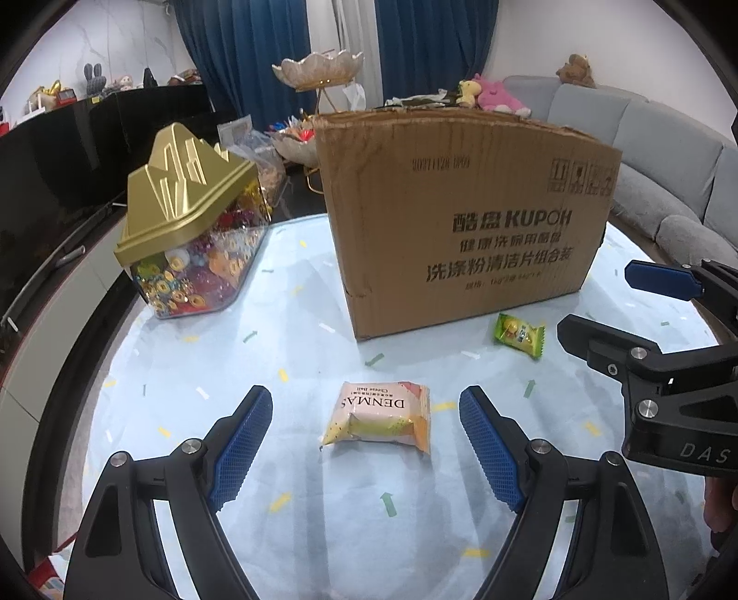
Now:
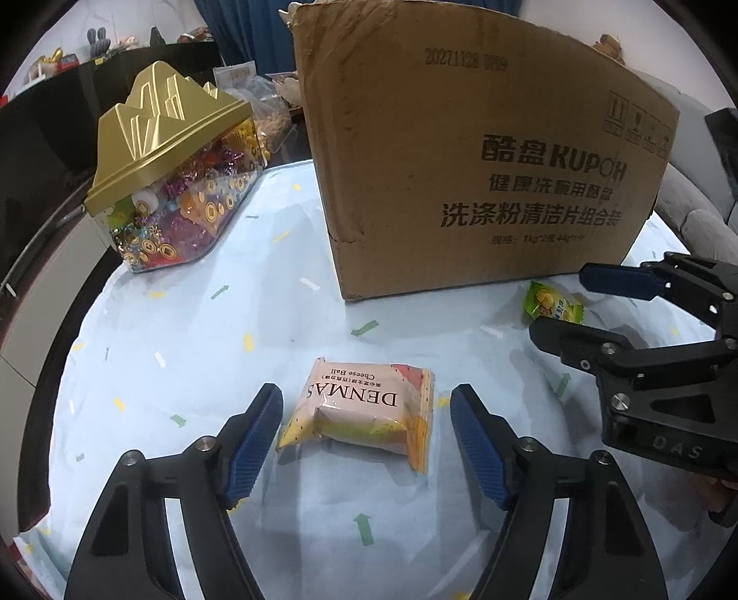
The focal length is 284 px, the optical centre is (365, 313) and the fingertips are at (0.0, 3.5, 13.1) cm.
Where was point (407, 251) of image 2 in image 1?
[402, 300]
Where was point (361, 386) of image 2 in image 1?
[379, 397]
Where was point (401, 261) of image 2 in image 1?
[398, 308]
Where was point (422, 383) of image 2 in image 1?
[421, 395]
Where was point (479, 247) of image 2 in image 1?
[456, 292]
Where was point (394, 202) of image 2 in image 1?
[392, 267]
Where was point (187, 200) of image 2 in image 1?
[213, 256]
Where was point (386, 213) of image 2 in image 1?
[386, 275]
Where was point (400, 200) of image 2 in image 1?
[396, 266]
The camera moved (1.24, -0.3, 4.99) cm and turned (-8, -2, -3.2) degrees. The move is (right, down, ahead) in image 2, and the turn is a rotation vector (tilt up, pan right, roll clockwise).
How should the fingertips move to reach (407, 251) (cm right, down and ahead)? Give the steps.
In image 1: (402, 300)
Lens distortion: too large to triangulate
Depth: about 13.7 cm
Right of the camera = (x - centre x) * depth / focal length = (407 - 365) * 13.7 / 284 = 2.0 cm
Down from the camera = (y - centre y) * depth / focal length = (251 - 313) * 13.7 / 284 = -3.0 cm
Offset = (right, down, depth) - fingertips = (2.0, -3.0, 13.7) - (0.0, 3.5, 13.1) = (2.0, -6.5, 0.6) cm
Between the fingers? no
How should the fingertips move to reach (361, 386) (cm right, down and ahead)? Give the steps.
In image 1: (379, 397)
Lens distortion: small
Corrected for the turn = (379, 397) rotated by (8, 2, 3.2) degrees = (385, 356)
Parallax in y = 356 - 386 = -30 px
Pixels from centre = 356 - 313 = 43 px
Depth = (focal length * move down - pixels from centre * move ahead) / parallax = (284 * (-0.3) - 43 * 4.99) / (-30) = (-85.2 - 214.57) / (-30) = -299.77 / (-30) = 10.0 cm
Right of the camera = (x - centre x) * depth / focal length = (361 - 365) * 10.0 / 284 = -0.1 cm
Down from the camera = (y - centre y) * depth / focal length = (386 - 313) * 10.0 / 284 = 2.6 cm
Offset = (right, down, depth) - fingertips = (-0.1, 2.6, 10.0) - (0.0, 3.5, 13.1) = (-0.1, -0.9, -3.1) cm
Between the fingers? maybe
